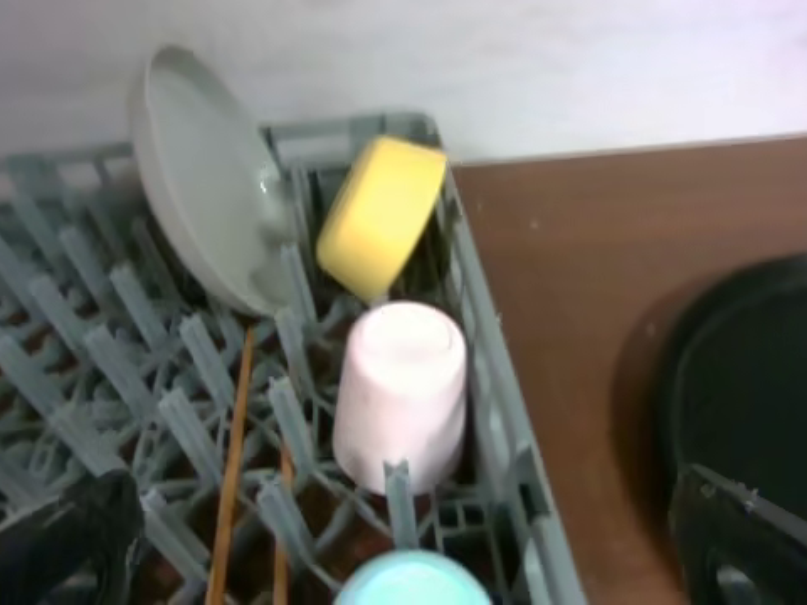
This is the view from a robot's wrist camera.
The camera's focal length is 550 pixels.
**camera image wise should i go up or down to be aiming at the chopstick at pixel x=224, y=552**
Down.

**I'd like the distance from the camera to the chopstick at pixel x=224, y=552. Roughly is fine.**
28cm.

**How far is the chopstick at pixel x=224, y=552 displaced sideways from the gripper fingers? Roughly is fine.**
9cm to the left.

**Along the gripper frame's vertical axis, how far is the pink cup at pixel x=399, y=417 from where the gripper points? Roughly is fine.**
9cm down.

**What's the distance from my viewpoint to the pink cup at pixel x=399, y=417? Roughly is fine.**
26cm.

